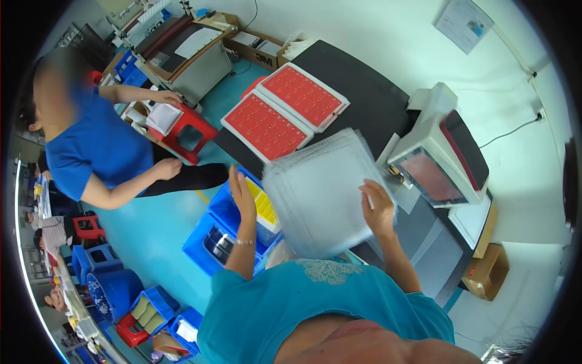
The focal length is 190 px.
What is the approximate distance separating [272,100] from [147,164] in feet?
1.905

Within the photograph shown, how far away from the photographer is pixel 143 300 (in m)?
0.966

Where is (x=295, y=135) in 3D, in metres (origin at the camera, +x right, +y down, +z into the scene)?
(0.012, -0.164, 0.611)

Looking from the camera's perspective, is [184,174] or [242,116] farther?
[184,174]

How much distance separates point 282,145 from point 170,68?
905mm

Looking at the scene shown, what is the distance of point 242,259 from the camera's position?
0.446 meters

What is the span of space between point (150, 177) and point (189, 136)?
114.5 cm

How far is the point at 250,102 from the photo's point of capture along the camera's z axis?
634mm

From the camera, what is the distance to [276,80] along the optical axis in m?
0.643

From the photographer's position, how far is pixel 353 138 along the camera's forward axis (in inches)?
21.16

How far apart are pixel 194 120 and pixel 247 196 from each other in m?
0.955

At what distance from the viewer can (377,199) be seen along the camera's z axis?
404 millimetres

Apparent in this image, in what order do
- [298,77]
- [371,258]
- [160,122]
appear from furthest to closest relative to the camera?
[160,122]
[298,77]
[371,258]

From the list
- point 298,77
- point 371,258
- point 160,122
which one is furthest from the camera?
point 160,122

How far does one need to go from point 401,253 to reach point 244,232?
0.398 meters

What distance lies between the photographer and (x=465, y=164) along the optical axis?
253 millimetres

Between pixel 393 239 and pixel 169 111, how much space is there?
50.98 inches

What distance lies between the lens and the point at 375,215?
1.302 feet

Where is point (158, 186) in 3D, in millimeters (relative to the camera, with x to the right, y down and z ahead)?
(-638, 8, 727)

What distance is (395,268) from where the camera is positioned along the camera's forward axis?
14.59 inches

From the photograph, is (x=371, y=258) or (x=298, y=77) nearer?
(x=371, y=258)

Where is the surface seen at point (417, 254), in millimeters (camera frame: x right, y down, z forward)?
(507, 281, 593)

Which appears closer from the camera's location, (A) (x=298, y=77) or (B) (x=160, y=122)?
(A) (x=298, y=77)
